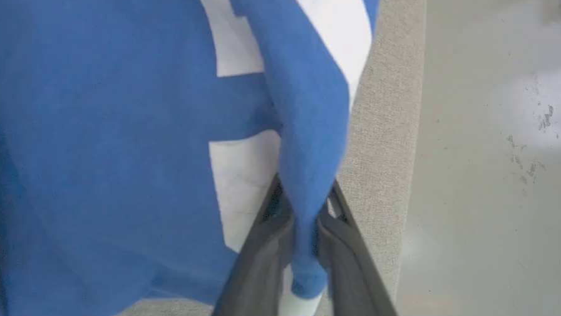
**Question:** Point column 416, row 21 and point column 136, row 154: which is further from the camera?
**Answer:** point column 416, row 21

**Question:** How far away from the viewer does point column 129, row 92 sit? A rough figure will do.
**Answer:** 12 centimetres

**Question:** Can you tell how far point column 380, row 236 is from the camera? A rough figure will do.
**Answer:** 23 centimetres

